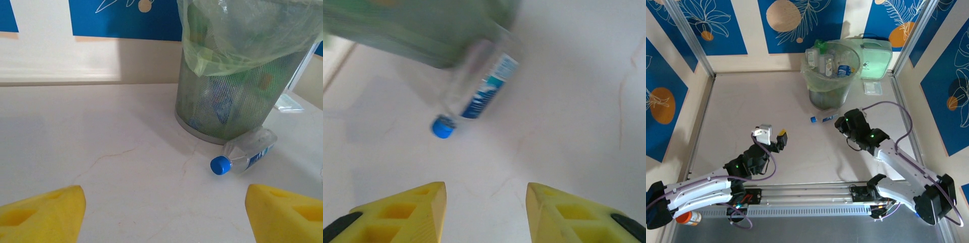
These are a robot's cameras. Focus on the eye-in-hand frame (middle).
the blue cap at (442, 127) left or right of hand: left
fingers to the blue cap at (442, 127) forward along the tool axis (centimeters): 16.8
